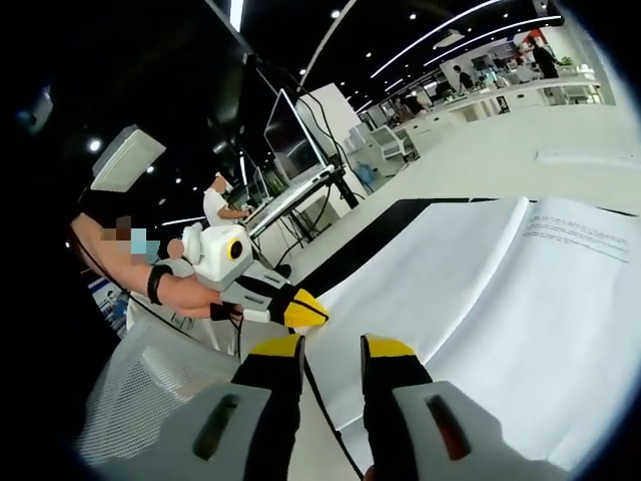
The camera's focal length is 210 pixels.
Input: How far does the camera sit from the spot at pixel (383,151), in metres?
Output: approx. 3.04 metres
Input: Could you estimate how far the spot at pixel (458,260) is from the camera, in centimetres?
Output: approx. 19 centimetres
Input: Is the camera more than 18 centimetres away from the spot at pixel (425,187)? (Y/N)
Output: Y
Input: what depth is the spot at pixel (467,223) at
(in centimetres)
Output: approx. 22 centimetres
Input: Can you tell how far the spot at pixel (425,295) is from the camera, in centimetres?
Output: approx. 18 centimetres
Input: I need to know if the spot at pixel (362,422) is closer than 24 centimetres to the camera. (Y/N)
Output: Y
